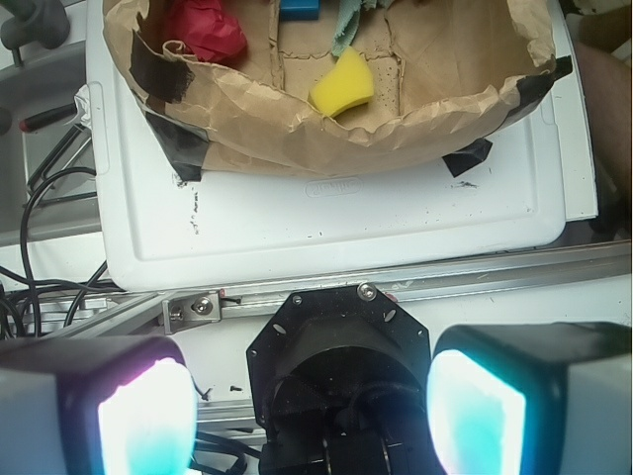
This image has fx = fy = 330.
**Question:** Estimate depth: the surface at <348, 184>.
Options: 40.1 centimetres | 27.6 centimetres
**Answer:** 27.6 centimetres

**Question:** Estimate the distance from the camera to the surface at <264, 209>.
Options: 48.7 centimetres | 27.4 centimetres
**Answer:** 27.4 centimetres

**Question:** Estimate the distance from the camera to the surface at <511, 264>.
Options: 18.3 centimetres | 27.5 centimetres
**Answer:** 27.5 centimetres

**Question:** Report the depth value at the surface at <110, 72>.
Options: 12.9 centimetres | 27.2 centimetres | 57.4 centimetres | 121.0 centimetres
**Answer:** 27.2 centimetres

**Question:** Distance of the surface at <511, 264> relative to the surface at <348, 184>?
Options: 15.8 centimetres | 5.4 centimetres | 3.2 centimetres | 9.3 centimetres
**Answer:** 15.8 centimetres

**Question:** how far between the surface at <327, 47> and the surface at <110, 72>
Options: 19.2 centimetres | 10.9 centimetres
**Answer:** 19.2 centimetres

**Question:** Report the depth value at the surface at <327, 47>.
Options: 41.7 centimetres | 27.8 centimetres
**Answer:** 27.8 centimetres

